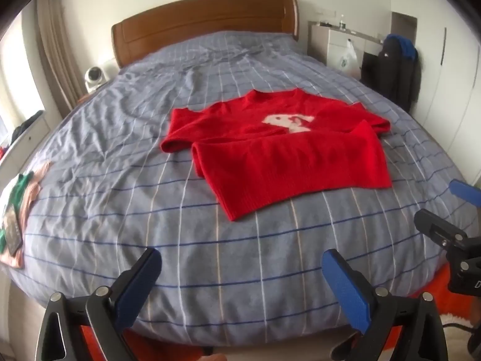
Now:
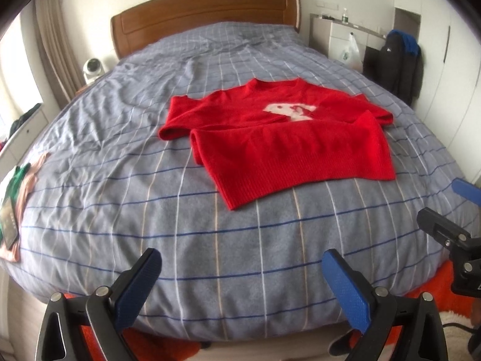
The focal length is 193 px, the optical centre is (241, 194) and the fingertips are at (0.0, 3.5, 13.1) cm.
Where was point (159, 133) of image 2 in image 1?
[161, 146]
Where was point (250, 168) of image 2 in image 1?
[249, 180]
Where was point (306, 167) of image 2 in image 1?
[304, 179]
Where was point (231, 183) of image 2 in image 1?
[232, 195]
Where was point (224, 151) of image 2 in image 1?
[224, 164]
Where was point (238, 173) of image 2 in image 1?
[238, 185]
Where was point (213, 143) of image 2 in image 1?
[214, 156]
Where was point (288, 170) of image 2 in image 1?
[286, 182]
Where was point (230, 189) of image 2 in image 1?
[230, 201]
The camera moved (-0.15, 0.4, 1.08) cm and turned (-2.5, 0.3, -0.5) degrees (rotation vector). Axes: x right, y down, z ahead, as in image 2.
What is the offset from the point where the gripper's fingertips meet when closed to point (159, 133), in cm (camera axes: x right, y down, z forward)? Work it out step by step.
In image 1: (161, 146)
Lens distortion: too large to triangulate
Depth ≈ 30.4 cm
Right of the camera ≈ -14.4 cm
Down from the camera ≈ -10.7 cm
From the fingertips = (right, down, depth) − fingertips = (-14.4, -10.7, 30.4) − (0.0, 3.5, 13.1) = (-14.4, -14.2, 17.3) cm
Between the fingers? no
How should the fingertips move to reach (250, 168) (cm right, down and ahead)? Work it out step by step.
In image 1: (249, 180)
Lens distortion: small
With the camera's turn undone = (249, 180) rotated by (2.5, -0.3, 0.5) degrees = (248, 172)
Disparity in y = 172 − 168 = 4 px, too small to triangulate
Depth ≈ 25.2 cm
Right of the camera = (x − centre x) × depth / focal length = (250 − 241) × 25.2 / 193 = 1.2 cm
Down from the camera = (y − centre y) × depth / focal length = (168 − 194) × 25.2 / 193 = -3.4 cm
From the fingertips = (right, down, depth) − fingertips = (1.2, -3.4, 25.2) − (0.0, 3.5, 13.1) = (1.2, -6.9, 12.1) cm
Between the fingers? no
